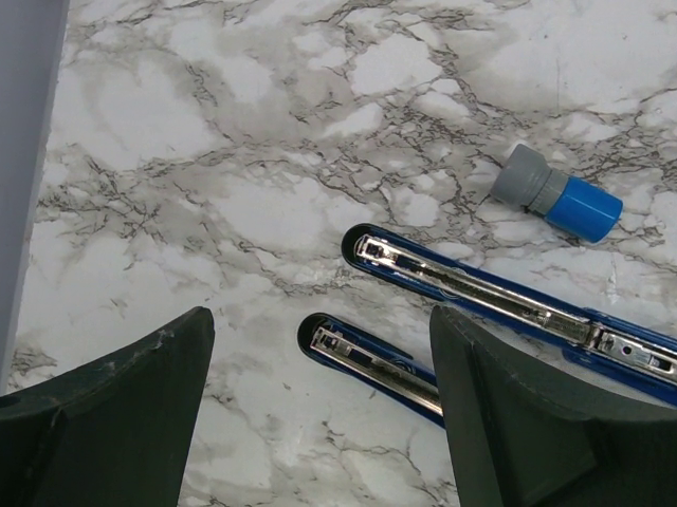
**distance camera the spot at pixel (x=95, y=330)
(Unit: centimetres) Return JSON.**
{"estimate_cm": 32.9}

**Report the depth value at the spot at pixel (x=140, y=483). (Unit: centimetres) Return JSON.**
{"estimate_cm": 9.3}

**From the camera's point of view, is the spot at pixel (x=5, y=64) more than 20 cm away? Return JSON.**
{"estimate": true}

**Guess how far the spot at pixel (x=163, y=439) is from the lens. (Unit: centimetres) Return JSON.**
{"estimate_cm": 10.5}

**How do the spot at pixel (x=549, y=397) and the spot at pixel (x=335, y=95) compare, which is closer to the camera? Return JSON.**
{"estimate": "spot at pixel (x=549, y=397)"}

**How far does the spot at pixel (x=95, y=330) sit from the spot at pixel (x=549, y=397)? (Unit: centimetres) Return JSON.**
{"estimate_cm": 33.1}

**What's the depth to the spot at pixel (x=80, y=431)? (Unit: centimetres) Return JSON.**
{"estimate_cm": 7.2}

